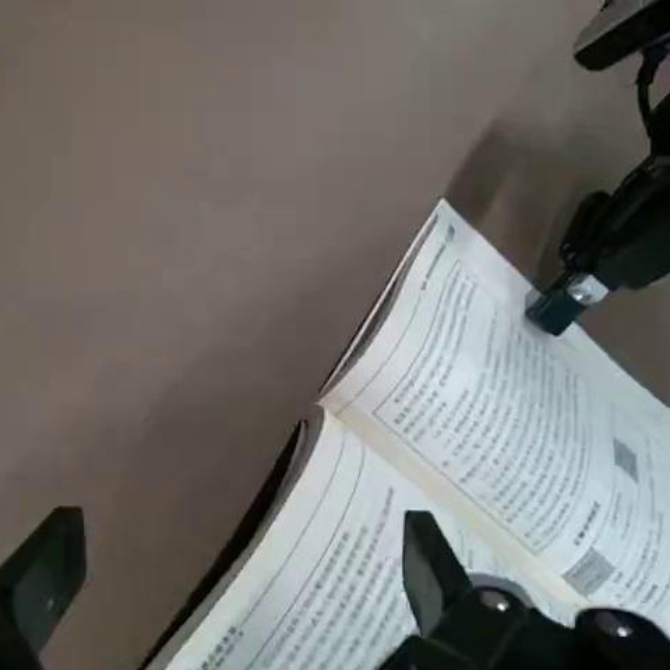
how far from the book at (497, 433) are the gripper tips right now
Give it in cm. 17.4 cm
